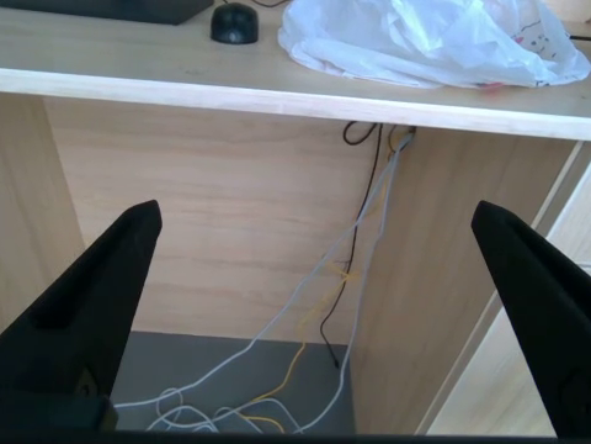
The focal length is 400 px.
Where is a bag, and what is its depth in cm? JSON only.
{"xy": [426, 43], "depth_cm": 28.6}
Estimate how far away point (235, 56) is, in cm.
37.4
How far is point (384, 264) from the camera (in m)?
0.87
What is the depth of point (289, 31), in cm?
38.7
